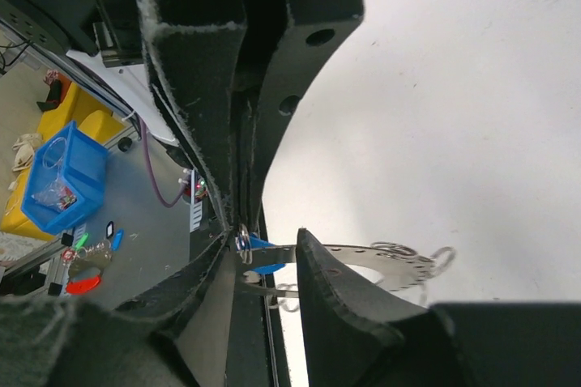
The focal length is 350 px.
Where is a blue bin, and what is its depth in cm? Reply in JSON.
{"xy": [71, 158], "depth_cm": 80.5}
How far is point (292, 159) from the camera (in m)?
0.562
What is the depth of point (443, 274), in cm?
36.5
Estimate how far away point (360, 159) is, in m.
0.491
